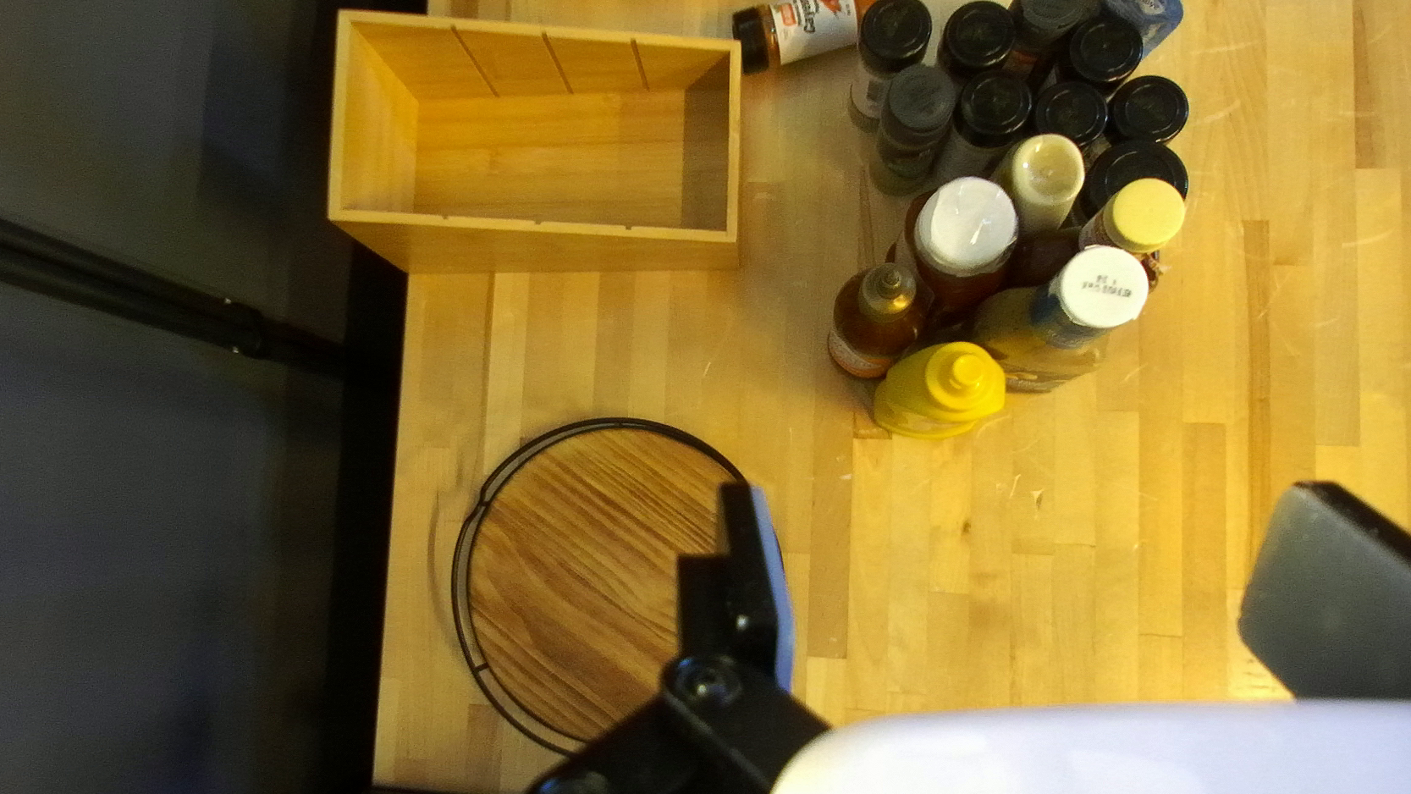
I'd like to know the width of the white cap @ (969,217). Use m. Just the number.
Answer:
0.054
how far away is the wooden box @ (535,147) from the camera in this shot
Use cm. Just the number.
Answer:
70.1
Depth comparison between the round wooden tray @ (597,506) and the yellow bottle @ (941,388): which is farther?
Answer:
round wooden tray
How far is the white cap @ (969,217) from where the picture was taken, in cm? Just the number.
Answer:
51.1
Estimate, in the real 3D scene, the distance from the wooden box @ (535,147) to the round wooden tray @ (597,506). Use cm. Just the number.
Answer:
28.9
